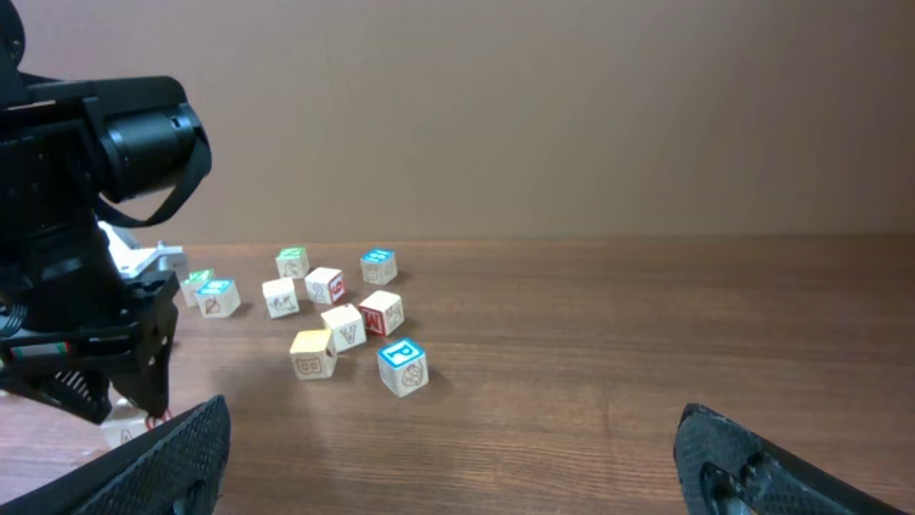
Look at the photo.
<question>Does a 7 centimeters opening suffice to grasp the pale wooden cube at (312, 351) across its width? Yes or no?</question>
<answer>yes</answer>
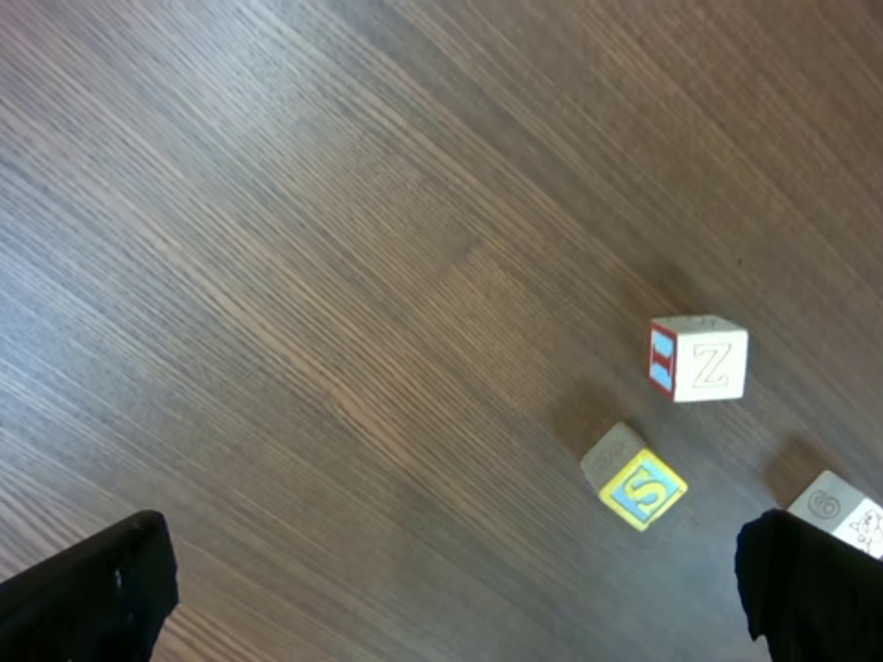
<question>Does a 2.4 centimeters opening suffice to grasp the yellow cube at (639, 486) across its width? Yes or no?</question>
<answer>no</answer>
